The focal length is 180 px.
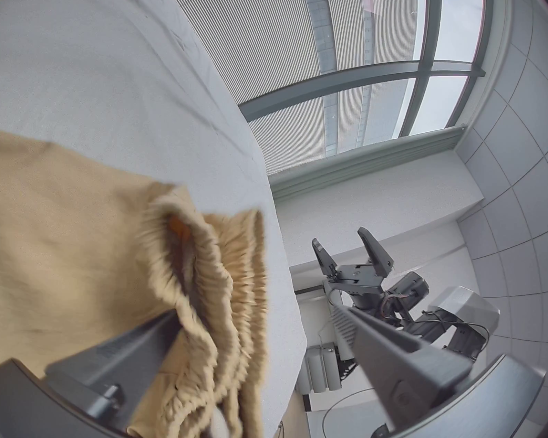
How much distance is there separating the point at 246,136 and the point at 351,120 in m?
1.019

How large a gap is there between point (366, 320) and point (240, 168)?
57.0cm

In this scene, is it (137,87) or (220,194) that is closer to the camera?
(137,87)

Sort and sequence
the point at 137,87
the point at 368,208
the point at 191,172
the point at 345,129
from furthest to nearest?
the point at 368,208 → the point at 345,129 → the point at 191,172 → the point at 137,87

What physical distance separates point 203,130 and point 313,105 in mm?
1147

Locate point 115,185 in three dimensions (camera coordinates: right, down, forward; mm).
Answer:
(-143, -31, 123)

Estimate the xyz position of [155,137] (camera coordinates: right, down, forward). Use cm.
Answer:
(-15.8, -11.2, 19.5)

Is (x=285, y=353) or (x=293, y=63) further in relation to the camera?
(x=293, y=63)

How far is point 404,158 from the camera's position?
1754mm

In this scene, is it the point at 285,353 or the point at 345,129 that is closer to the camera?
the point at 285,353

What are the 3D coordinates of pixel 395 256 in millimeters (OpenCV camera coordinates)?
(1704, 512, 2229)

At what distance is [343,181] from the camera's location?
6.337 feet

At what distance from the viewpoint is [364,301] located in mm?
269

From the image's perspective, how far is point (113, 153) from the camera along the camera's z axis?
0.127 m

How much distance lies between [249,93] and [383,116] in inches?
48.88

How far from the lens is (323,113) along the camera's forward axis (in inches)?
49.81

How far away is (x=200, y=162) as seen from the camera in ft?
1.005

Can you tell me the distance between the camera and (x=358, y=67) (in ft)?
3.314

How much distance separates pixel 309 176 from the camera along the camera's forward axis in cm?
174.1

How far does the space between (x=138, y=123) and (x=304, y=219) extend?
1.869 m

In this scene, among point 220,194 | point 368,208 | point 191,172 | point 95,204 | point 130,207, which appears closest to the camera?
point 95,204

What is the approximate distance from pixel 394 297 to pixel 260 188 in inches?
26.82

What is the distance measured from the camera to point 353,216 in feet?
6.069
